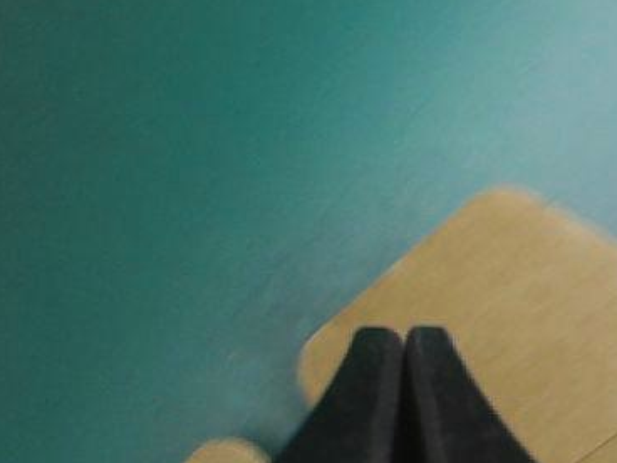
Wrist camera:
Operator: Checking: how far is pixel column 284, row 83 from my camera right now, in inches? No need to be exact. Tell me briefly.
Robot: 16 inches.
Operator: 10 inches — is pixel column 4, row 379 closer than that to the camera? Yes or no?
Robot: no
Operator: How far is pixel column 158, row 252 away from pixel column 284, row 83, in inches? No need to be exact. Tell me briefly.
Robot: 4 inches or so.
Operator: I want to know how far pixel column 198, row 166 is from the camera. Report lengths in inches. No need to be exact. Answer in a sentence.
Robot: It's about 16 inches away.
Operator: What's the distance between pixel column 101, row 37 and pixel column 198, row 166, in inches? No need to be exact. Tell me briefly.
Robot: roughly 3 inches
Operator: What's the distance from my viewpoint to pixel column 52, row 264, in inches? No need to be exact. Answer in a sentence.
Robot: It's roughly 16 inches from the lens.
